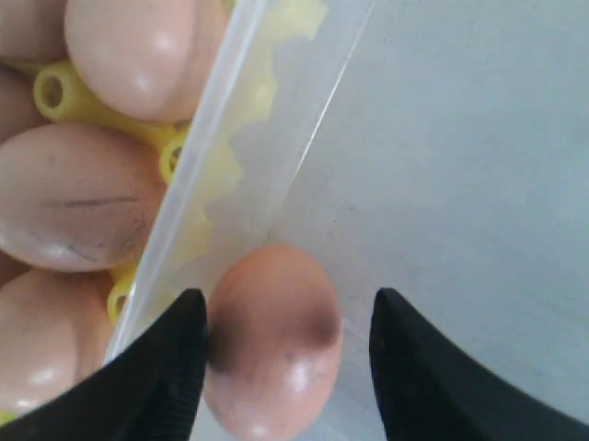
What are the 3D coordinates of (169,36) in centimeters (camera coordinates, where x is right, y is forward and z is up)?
(-2.7, 10.2, 3.7)

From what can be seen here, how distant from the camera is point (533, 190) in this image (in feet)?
0.43

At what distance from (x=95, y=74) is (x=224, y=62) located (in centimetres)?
3.1

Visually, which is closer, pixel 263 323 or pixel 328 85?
pixel 263 323

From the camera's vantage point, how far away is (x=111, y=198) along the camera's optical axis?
11.7cm

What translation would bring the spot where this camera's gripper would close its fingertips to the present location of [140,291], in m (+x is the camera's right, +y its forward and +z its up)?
(-0.041, 0.003, 0.008)

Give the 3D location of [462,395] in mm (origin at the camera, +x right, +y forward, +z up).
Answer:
(27, 72, -31)

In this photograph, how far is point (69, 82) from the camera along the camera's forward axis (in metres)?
0.13

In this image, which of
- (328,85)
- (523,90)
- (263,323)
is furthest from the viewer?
(328,85)

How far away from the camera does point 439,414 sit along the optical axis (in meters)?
0.07

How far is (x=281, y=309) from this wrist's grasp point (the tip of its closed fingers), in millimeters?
12

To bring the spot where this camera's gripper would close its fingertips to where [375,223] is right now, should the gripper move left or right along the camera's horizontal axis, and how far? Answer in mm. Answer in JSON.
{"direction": "right", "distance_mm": 28}

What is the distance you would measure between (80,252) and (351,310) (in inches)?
3.41

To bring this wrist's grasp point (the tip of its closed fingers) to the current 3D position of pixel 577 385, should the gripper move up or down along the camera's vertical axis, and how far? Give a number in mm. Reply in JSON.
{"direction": "down", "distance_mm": 21}

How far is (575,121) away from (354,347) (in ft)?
0.32

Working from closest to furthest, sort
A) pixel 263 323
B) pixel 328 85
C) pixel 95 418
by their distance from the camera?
pixel 95 418 < pixel 263 323 < pixel 328 85

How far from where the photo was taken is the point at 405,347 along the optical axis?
0.09 m

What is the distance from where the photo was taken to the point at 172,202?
120 mm

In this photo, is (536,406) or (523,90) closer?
(536,406)

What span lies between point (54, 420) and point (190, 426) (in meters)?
0.04

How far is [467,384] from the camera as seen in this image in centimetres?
7.6

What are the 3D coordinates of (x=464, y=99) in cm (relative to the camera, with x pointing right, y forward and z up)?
(5.0, 13.4, 3.0)

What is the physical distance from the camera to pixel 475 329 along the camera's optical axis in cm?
14.0

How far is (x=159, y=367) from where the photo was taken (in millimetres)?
81

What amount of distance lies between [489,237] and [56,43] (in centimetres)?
13.5

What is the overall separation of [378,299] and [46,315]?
93 millimetres

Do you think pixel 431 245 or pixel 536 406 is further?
pixel 431 245
